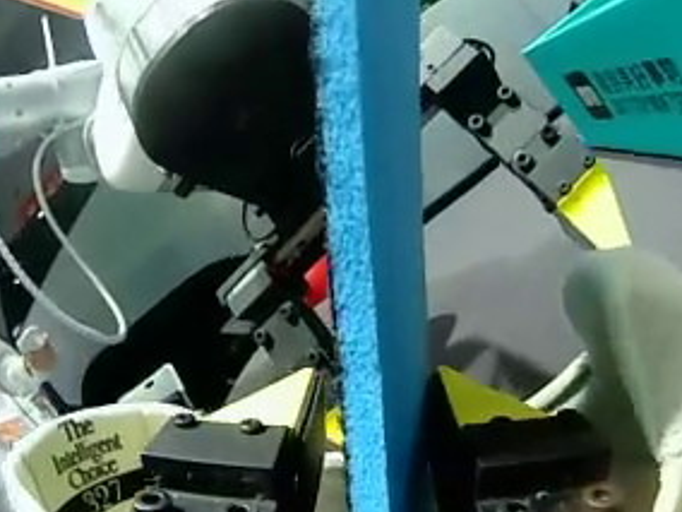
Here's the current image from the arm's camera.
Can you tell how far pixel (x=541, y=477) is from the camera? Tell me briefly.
75 millimeters from the camera.

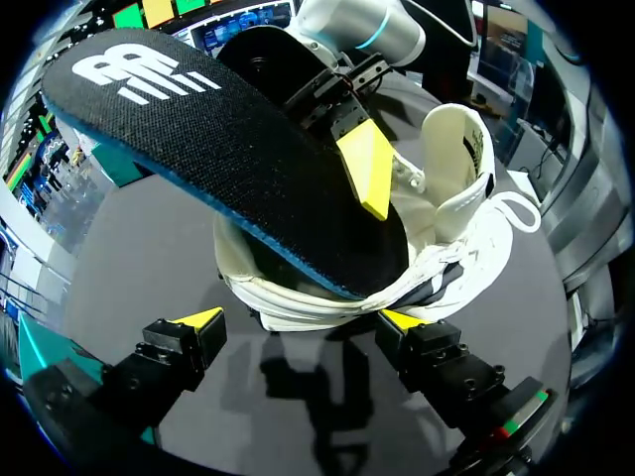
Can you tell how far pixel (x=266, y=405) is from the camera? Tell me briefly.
142 millimeters from the camera.

